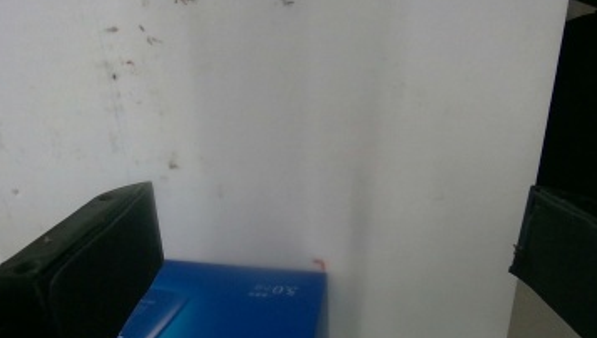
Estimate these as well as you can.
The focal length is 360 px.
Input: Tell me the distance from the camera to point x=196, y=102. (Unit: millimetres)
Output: Point x=196, y=102 is at a depth of 262 mm.
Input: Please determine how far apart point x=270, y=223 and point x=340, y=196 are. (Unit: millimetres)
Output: Point x=270, y=223 and point x=340, y=196 are 59 mm apart.
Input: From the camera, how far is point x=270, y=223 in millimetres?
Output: The camera's distance to point x=270, y=223 comes out to 280 mm.
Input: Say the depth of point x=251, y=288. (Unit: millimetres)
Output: The depth of point x=251, y=288 is 263 mm.
